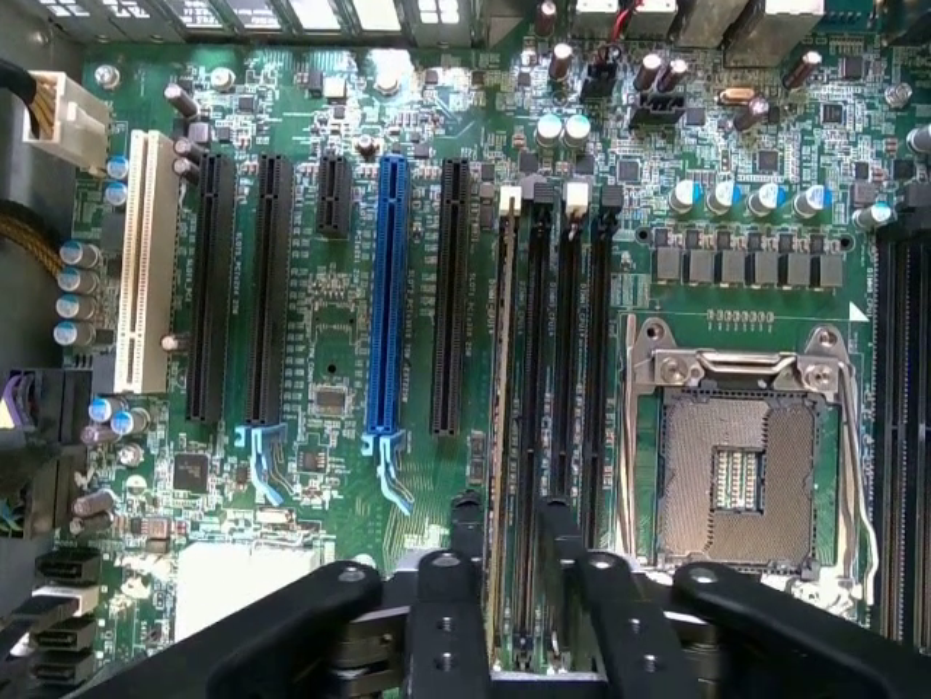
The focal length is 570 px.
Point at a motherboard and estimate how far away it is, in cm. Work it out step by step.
Location: (544, 262)
Endpoints: (67, 345), (875, 333)
Size in the image = √((875 − 67)² + (345 − 333)²) = 808 px
True size ≈ 26.8 cm
Depth = focal length × true size / size in the image = 570 × 26.8 / 808 = 18.9 cm
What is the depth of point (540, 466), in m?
0.187
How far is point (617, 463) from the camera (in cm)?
18.6
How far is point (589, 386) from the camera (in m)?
0.186
